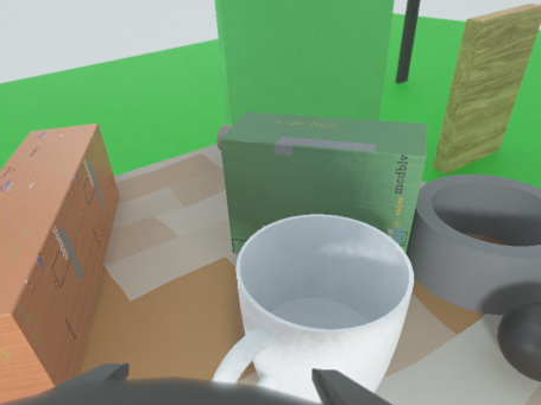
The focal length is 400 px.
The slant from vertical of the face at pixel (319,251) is 2°.
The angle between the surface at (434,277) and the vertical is 0°.
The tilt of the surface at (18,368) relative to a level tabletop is 90°.
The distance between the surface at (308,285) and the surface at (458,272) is 9.4 centimetres.
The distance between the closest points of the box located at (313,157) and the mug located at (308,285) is 2.9 centimetres.
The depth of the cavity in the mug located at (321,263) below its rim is 6.5 centimetres.
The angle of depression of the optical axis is 33°.
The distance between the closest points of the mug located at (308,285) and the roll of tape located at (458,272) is 5.4 centimetres.
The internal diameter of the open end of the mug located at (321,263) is 8.2 centimetres.
